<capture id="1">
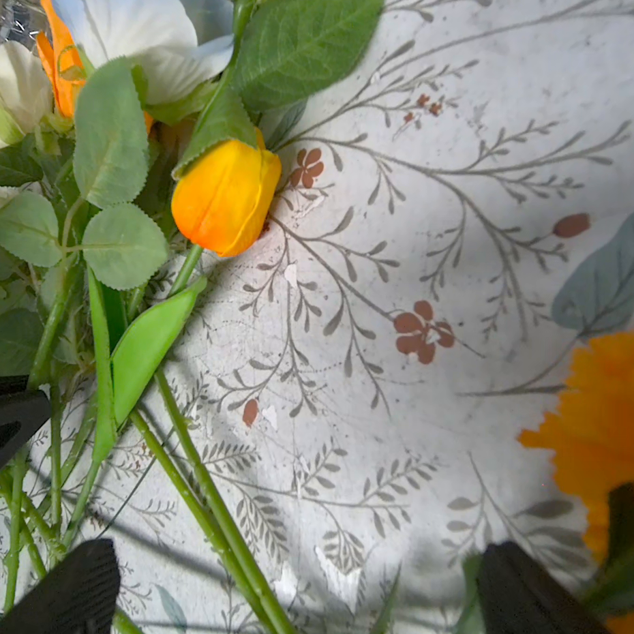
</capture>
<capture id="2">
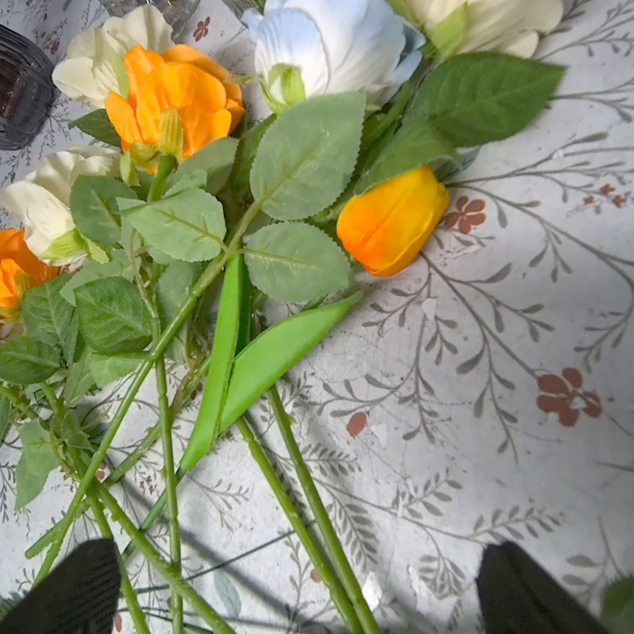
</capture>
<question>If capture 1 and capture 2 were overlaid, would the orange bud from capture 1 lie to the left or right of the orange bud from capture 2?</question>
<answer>left</answer>
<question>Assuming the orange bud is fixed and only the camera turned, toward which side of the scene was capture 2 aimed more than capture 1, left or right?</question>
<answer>left</answer>
